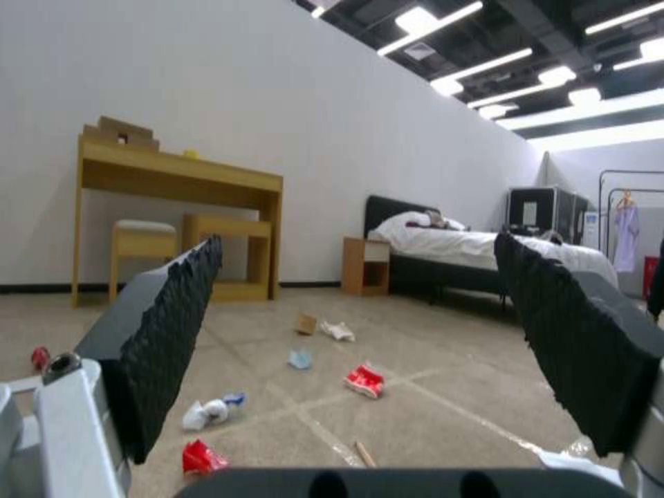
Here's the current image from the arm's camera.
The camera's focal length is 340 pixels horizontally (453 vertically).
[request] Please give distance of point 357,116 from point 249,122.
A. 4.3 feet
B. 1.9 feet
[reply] A
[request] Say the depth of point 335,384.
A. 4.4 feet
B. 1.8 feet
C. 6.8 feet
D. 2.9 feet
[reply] A
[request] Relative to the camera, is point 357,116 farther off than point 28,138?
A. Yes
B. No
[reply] A
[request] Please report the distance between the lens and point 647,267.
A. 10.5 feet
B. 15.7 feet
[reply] B
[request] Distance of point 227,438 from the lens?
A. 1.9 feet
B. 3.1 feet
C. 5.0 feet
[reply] B
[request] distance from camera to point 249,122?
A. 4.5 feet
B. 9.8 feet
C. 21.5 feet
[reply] B
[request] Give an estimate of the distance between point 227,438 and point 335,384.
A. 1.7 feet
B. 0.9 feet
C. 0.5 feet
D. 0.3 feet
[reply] A
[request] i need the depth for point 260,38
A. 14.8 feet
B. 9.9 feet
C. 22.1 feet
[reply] B
